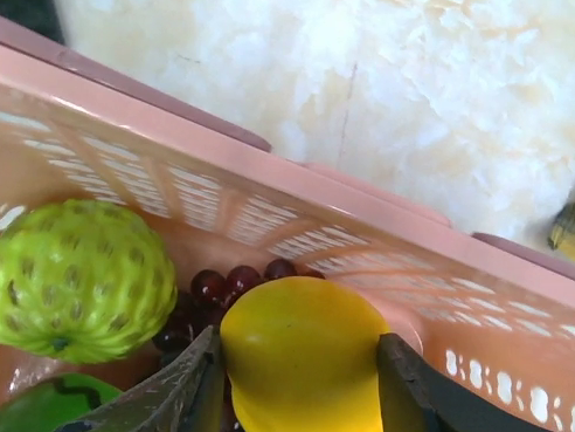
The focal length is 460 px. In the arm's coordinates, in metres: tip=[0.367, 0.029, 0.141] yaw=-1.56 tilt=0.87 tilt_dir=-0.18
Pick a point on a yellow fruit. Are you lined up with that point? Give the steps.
Yellow fruit: at (300, 335)
Going straight down, the gripper lands at: (308, 336)
Error right in the picture: about -0.006 m
Error up in the picture: about 0.003 m
Picture right, in the arm's axes = (cos(yaw), sin(yaw)) = (cos(-1.56), sin(-1.56)) = (0.011, -1.000)
Picture up, in the arm's axes = (-sin(yaw), cos(yaw)) = (1.000, 0.011)
Move = error right * picture right + error up * picture up = -0.006 * (0.011, -1.000) + 0.003 * (1.000, 0.011) = (0.003, 0.006) m
Goal = tip + move = (0.367, 0.029) + (0.003, 0.006) = (0.370, 0.035) m
Length of the move = sqrt(0.003^2 + 0.006^2) = 0.007 m
Lined up (within 0.02 m)? 0.007 < 0.02, so yes
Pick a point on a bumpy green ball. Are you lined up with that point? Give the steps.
Bumpy green ball: at (75, 285)
Going straight down, the gripper lands at: (308, 336)
Error right in the picture: about -0.082 m
Error up in the picture: about 0.014 m
Picture right, in the arm's axes = (cos(yaw), sin(yaw)) = (cos(-1.56), sin(-1.56)) = (0.011, -1.000)
Picture up, in the arm's axes = (-sin(yaw), cos(yaw)) = (1.000, 0.011)
Move = error right * picture right + error up * picture up = -0.082 * (0.011, -1.000) + 0.014 * (1.000, 0.011) = (0.013, 0.082) m
Goal = tip + move = (0.367, 0.029) + (0.013, 0.082) = (0.380, 0.111) m
Length of the move = sqrt(0.013^2 + 0.082^2) = 0.083 m
Lined up (within 0.02 m)? 0.083 >= 0.02, so no
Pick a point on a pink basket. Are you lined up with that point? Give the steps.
Pink basket: at (573, 351)
Going straight down, the gripper lands at: (308, 336)
Error right in the picture: about 0.103 m
Error up in the picture: about -0.009 m
Picture right, in the arm's axes = (cos(yaw), sin(yaw)) = (cos(-1.56), sin(-1.56)) = (0.011, -1.000)
Picture up, in the arm's axes = (-sin(yaw), cos(yaw)) = (1.000, 0.011)
Move = error right * picture right + error up * picture up = 0.103 * (0.011, -1.000) + (-0.009) * (1.000, 0.011) = (-0.008, -0.103) m
Goal = tip + move = (0.367, 0.029) + (-0.008, -0.103) = (0.359, -0.074) m
Length of the move = sqrt((-0.008)^2 + (-0.103)^2) = 0.103 m
Lined up (within 0.02 m)? 0.103 >= 0.02, so no
